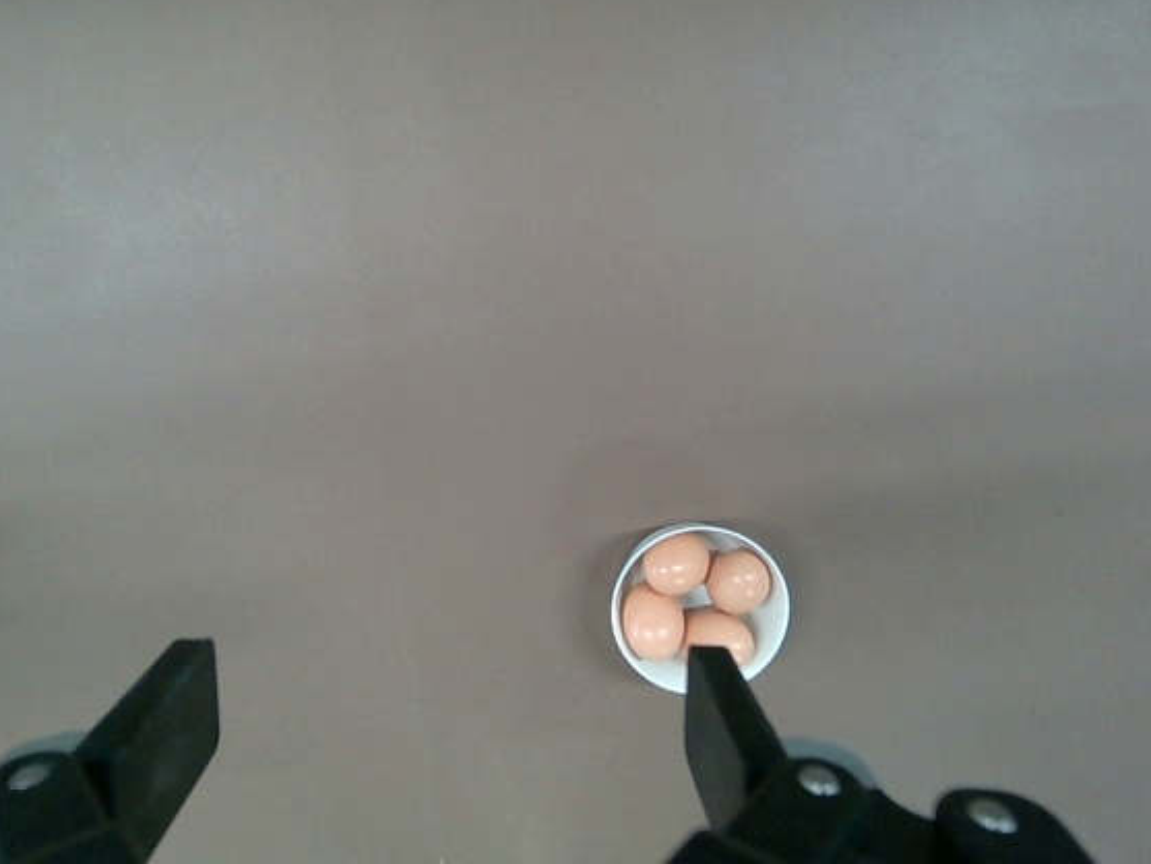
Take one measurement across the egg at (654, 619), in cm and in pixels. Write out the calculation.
Actual span ≈ 4.4 cm
Endpoints: (636, 655), (666, 596)
Span in the image = √((666 - 636)² + (655 - 596)²) = 66 px
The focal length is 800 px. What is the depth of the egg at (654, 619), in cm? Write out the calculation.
Depth = focal length · actual span / span in the image = 800 · 4.4 / 66 = 53.3 cm
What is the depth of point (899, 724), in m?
0.586
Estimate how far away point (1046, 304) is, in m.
0.547
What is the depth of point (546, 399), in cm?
56.6
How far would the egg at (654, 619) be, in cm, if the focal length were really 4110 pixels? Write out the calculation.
Depth = focal length · actual span / span in the image = 4110 · 4.4 / 66 = 274.0 cm
